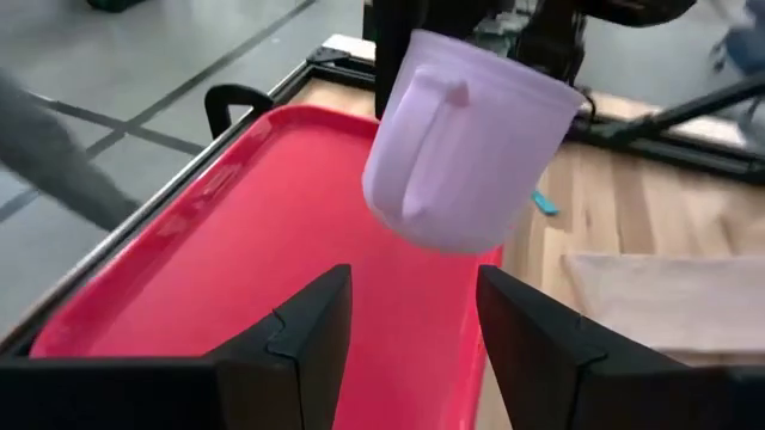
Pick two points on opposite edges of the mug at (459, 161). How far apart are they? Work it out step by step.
True size ~ 8.0 cm
Opposite edges: (425, 246), (501, 58)
Size in pixels = sqrt((501 - 425)**2 + (246 - 58)**2) = 203 px
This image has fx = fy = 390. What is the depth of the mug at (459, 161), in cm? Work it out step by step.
Depth = focal length * true size / size in pixels = 390 * 8.0 / 203 = 15.4 cm
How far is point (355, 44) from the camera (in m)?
0.757
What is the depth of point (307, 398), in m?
0.066
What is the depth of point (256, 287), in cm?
38.1
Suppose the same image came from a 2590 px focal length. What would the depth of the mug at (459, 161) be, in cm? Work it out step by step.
Depth = focal length * true size / size in pixels = 2590 * 8.0 / 203 = 102.1 cm
